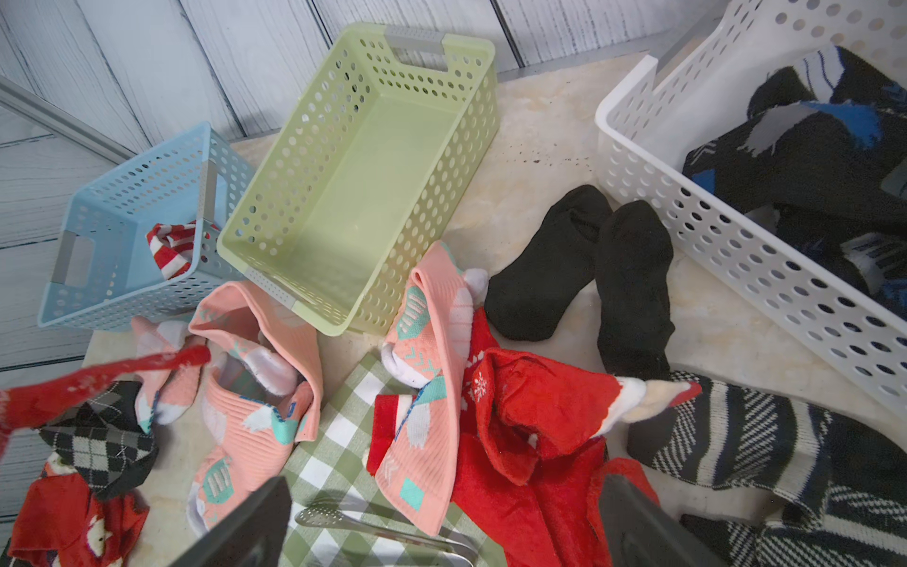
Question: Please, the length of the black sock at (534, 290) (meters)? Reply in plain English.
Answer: Tip to tip, the black sock at (534, 290) measures about 0.147 m.

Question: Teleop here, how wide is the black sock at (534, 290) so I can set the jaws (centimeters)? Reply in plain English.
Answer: To fit around the black sock at (534, 290), the fingers should spread 6.3 cm.

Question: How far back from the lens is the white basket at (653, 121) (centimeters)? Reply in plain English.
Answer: In this image, the depth of the white basket at (653, 121) is roughly 29.4 cm.

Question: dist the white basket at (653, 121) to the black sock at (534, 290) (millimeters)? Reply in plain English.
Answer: Straight-line distance, the white basket at (653, 121) to the black sock at (534, 290): 182 mm.

